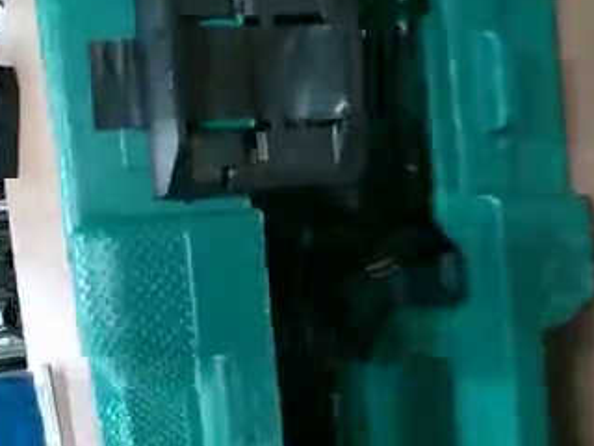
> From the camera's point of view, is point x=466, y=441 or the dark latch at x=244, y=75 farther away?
Point x=466, y=441.
